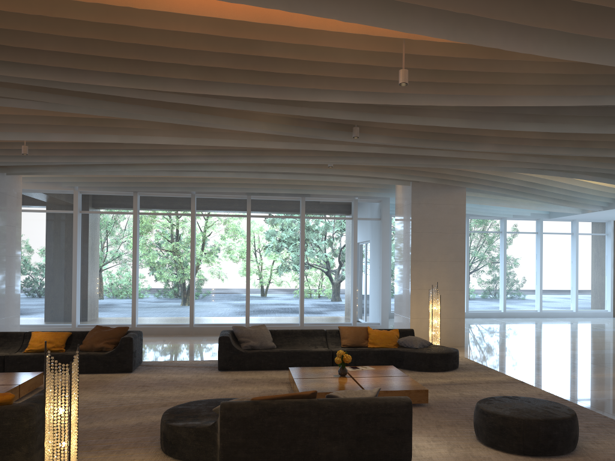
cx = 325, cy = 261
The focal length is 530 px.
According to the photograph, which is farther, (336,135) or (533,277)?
(533,277)

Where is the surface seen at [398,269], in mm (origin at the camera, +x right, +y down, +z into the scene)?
(1698, 187, 12469)

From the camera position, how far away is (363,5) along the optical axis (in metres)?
3.86

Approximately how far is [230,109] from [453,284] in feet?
22.5

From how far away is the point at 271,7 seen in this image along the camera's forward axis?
11.9ft

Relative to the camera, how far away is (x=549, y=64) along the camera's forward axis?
5.46 meters

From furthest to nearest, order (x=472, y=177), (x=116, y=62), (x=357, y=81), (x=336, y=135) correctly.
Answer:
1. (x=472, y=177)
2. (x=336, y=135)
3. (x=357, y=81)
4. (x=116, y=62)

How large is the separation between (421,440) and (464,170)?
7.03m

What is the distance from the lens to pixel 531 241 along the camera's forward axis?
19.0 metres

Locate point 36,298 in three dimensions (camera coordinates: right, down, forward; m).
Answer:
(-7.00, 0.90, 12.88)

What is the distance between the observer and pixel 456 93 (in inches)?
223

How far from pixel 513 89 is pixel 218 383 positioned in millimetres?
5502

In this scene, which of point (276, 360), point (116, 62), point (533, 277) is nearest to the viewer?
point (116, 62)

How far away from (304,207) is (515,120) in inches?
298

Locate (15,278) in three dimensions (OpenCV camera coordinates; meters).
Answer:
(-6.56, 0.37, 11.27)

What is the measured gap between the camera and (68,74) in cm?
515

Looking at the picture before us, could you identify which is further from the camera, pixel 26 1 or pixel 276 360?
pixel 276 360

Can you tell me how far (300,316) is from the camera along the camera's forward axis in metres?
13.6

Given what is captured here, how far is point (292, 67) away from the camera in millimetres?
5309

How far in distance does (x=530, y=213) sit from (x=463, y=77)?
1442cm

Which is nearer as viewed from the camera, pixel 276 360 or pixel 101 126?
pixel 101 126

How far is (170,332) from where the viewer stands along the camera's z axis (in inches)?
517

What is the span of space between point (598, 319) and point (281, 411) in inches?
667
